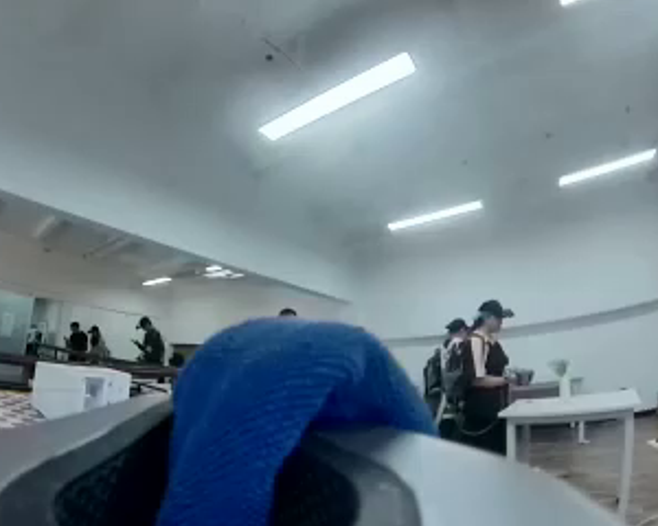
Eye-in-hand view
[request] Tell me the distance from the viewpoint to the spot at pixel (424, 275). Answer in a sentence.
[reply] Relative to the camera, the spot at pixel (424, 275) sits at a depth of 5.77 m.
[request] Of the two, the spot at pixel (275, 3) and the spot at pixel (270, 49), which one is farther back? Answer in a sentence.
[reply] Of the spot at pixel (275, 3) and the spot at pixel (270, 49), the one with the larger depth is the spot at pixel (270, 49).
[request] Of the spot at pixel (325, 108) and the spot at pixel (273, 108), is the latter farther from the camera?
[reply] Yes
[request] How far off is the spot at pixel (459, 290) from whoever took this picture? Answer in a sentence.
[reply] Seen from the camera, the spot at pixel (459, 290) lies at a depth of 5.46 m.
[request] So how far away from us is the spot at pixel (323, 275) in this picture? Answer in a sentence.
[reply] Measured from the camera, the spot at pixel (323, 275) is 5.36 m away.
